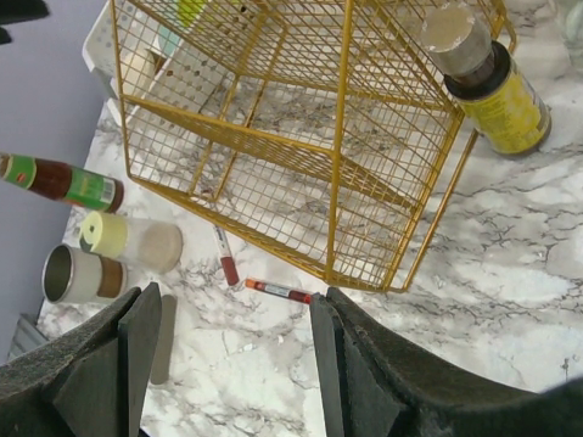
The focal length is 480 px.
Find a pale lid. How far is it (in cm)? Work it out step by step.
Pixel: (455, 39)
Endpoints: (433, 12), (478, 66)
Span in pixels = sqrt((478 - 433)^2 + (66 - 12)^2) = 70 px
Real span: about 3.7 cm
Distance = focal length * real span / span in pixels = 480 * 3.7 / 70 = 25.4 cm
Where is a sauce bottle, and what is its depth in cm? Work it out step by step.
Pixel: (59, 181)
Endpoints: (43, 194), (51, 161)
Span in pixels = sqrt((51 - 43)^2 + (194 - 161)^2) = 34 px
Real span: about 4.4 cm
Distance = focal length * real span / span in pixels = 480 * 4.4 / 34 = 62.1 cm
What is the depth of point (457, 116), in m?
0.34
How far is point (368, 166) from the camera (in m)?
0.43
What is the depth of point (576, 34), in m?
0.30
